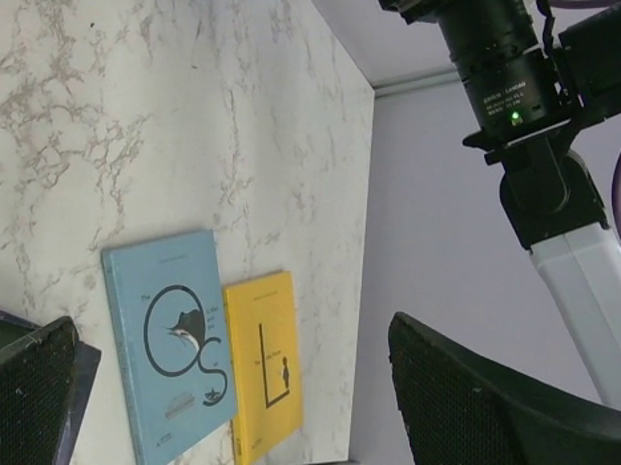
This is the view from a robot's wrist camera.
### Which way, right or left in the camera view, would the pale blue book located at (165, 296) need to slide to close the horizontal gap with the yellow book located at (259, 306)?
Right

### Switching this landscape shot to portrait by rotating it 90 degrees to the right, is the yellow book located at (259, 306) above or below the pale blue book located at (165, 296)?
Below

